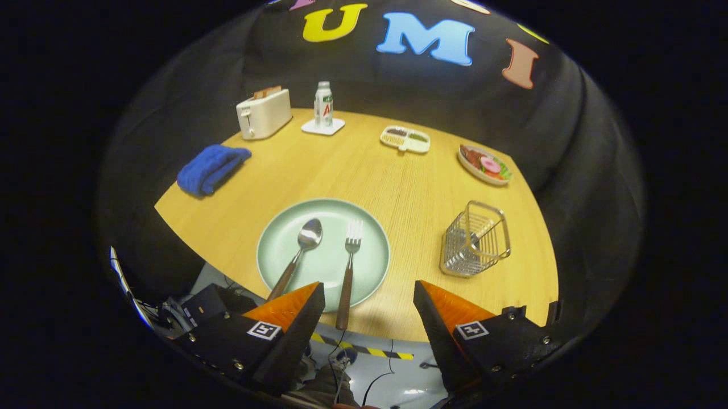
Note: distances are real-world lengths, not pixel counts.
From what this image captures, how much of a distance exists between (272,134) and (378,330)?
69.4 centimetres

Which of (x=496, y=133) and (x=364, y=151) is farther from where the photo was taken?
(x=496, y=133)

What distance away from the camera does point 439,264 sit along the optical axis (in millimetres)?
281

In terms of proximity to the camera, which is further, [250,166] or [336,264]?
[250,166]

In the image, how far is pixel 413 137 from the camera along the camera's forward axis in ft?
1.844

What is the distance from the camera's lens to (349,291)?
0.220 metres

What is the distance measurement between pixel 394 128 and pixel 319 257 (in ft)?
1.802

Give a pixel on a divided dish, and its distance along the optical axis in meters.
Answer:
[405,139], 0.544 meters

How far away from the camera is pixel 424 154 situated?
52.2 centimetres

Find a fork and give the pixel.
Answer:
(350, 261)

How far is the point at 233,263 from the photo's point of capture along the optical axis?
0.246m

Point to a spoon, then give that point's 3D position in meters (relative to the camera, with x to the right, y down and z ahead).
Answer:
(301, 244), at (-0.106, 0.059, 0.279)

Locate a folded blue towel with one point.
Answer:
(210, 168)

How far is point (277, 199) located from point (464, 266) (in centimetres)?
36.8

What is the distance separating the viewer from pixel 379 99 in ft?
2.057

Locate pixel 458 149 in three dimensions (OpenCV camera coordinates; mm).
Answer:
(320, -256, 580)

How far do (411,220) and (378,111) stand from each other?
0.600 meters

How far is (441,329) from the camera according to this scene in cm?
7.8

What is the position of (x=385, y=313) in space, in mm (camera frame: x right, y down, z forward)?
(24, 164, 226)

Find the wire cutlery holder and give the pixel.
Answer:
(475, 238)

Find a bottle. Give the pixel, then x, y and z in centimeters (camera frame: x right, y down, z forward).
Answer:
(323,105), at (-14.2, -38.3, 48.0)

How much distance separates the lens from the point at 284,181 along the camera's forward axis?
0.387m

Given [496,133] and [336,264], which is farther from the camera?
[496,133]
